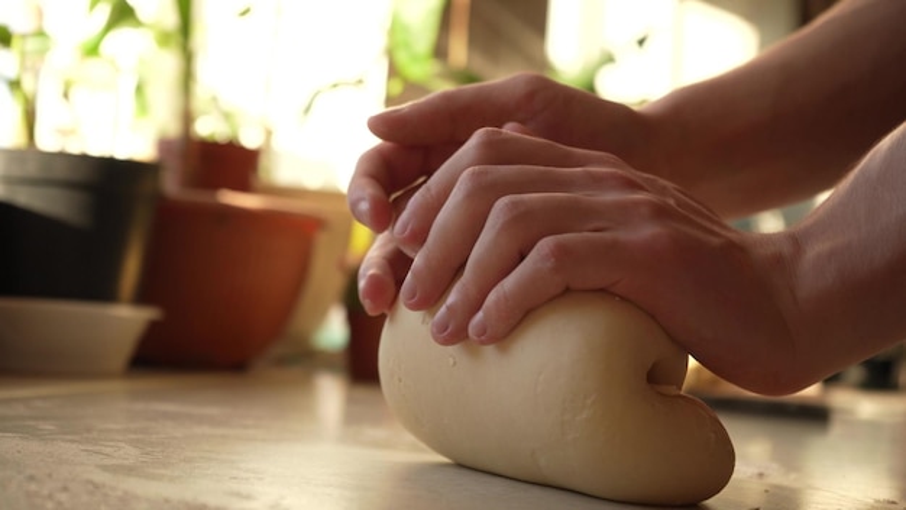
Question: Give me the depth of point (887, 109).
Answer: Approximately 90.6 cm.

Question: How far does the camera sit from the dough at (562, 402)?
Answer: 71.6 cm, roughly.

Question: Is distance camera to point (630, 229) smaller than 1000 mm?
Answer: yep

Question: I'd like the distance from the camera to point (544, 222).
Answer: It's roughly 71.7 cm from the lens.

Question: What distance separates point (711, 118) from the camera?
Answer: Maybe 89.7 cm.

